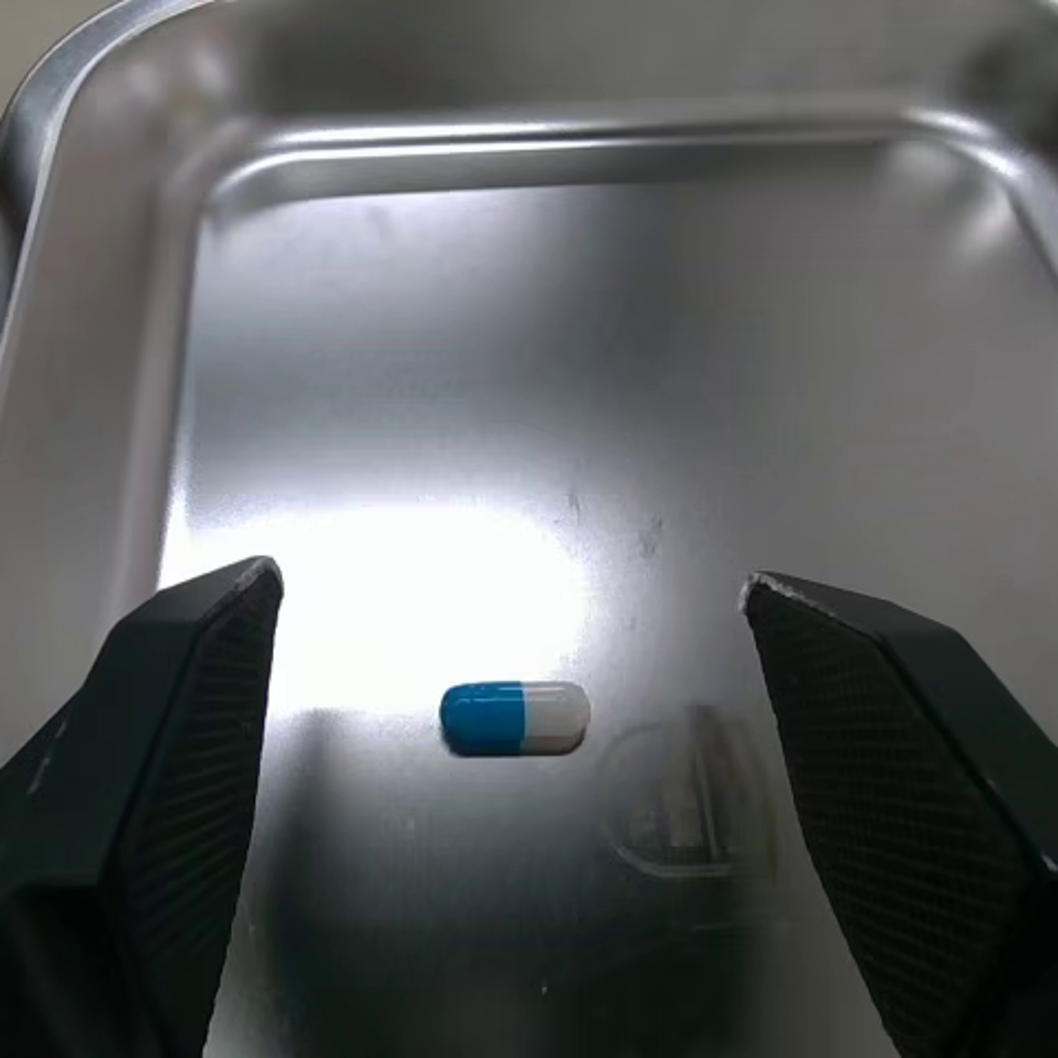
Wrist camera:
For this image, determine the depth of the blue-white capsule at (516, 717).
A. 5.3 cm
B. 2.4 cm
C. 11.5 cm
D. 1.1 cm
C

